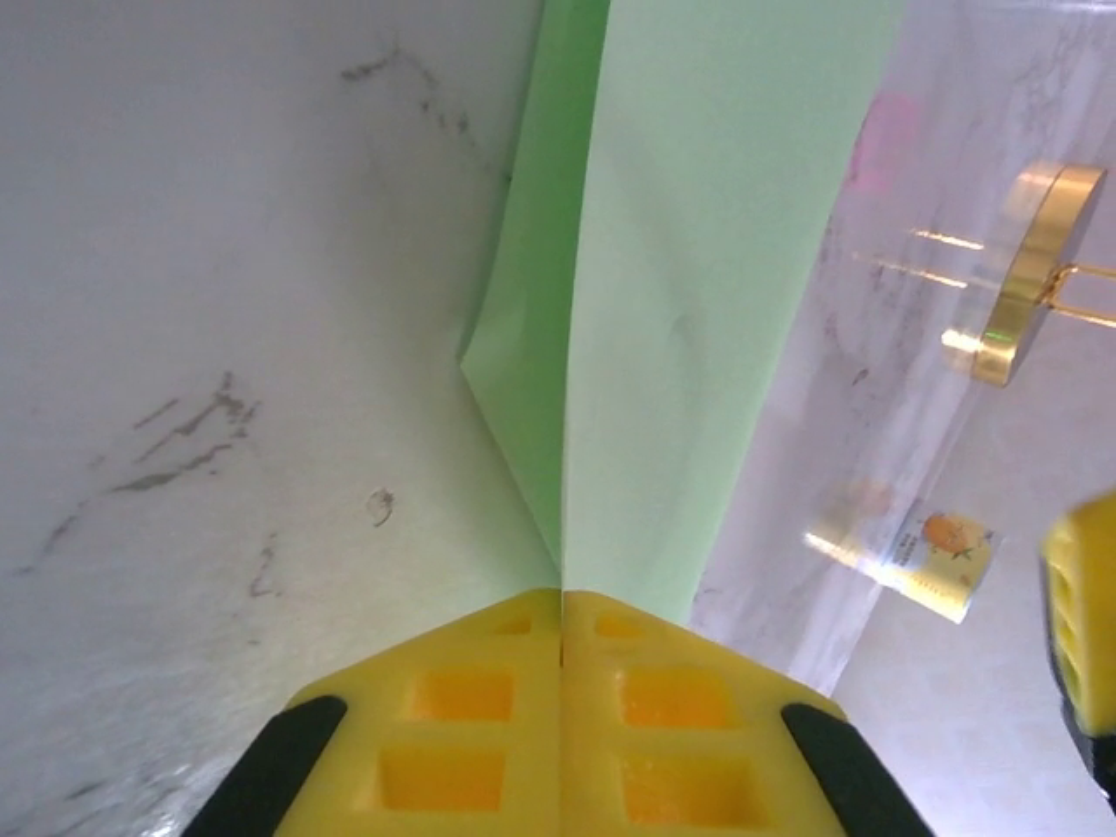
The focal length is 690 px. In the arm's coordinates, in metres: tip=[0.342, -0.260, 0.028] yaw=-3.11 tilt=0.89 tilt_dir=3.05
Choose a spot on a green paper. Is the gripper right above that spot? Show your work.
Green paper: at (513, 361)
Where the gripper would land: (478, 570)
Gap right in the picture ≈ 0.008 m
Gap up in the picture ≈ 0.033 m
Picture right, in the arm's axes = (cos(yaw), sin(yaw)) = (cos(-3.11), sin(-3.11)) = (-1.000, -0.032)
Picture up, in the arm's axes = (-sin(yaw), cos(yaw)) = (0.032, -1.000)
Move = gap right · picture right + gap up · picture up = 0.008 · (-1.000, -0.032) + 0.033 · (0.032, -1.000) = (-0.007, -0.033) m
Goal = tip + move = (0.342, -0.260) + (-0.007, -0.033) = (0.335, -0.293) m
Length of the move = √((-0.007)² + (-0.033)²) = 0.034 m
Lined up (within 0.02 m)? 0.034 ≥ 0.02, so no
